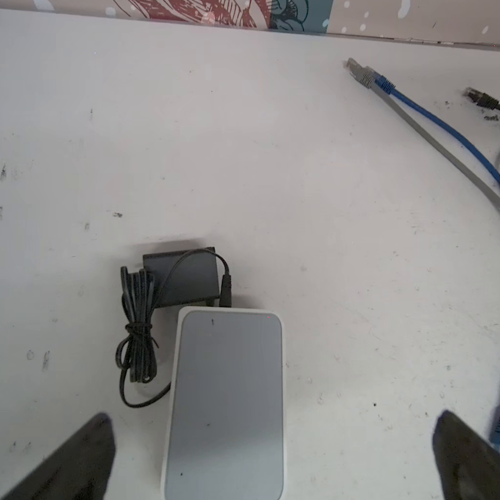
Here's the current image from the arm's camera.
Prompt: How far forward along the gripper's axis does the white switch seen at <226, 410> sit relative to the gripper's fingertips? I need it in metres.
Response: 0.071 meters

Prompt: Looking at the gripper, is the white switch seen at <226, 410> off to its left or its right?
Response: left

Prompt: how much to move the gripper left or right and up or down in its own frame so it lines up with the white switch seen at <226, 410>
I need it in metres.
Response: 0.025 meters to the left; 0.084 meters down

